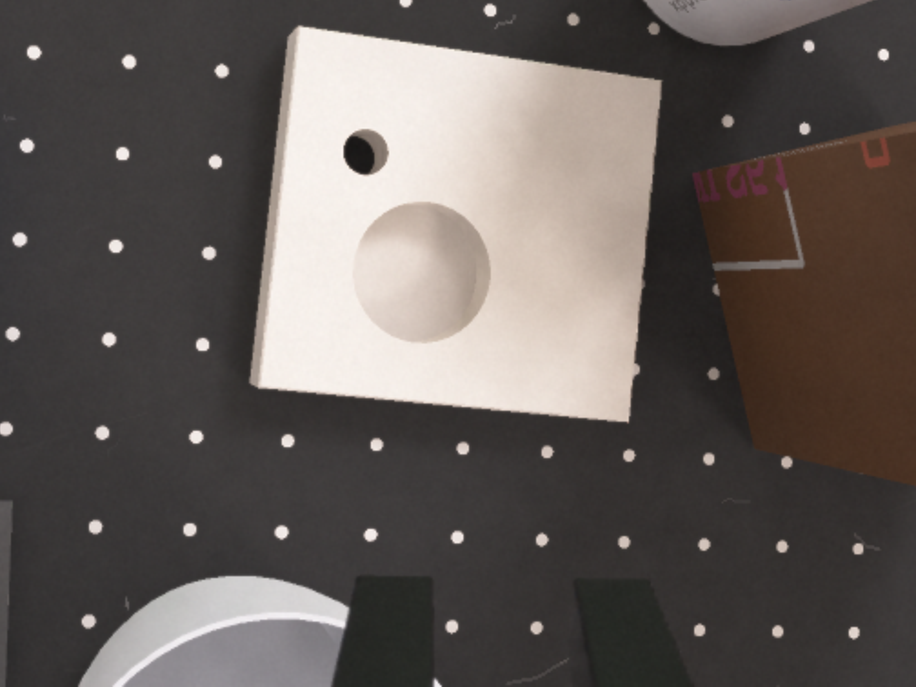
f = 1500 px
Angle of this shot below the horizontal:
75 degrees
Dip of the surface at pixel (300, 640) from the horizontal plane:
0 degrees
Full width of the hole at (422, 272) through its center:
1.2 inches
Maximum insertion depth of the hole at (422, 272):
0.5 inches
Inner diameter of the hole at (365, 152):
0.4 inches
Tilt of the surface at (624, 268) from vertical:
90 degrees
